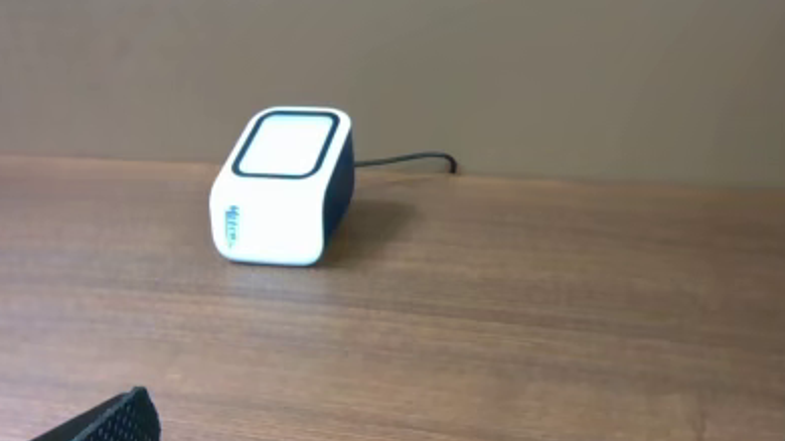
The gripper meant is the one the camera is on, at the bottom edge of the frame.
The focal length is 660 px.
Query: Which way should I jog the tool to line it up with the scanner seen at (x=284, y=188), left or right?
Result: left
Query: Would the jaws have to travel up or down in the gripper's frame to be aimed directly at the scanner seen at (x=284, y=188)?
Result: down
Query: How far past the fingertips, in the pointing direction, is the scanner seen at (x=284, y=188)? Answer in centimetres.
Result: 36.3
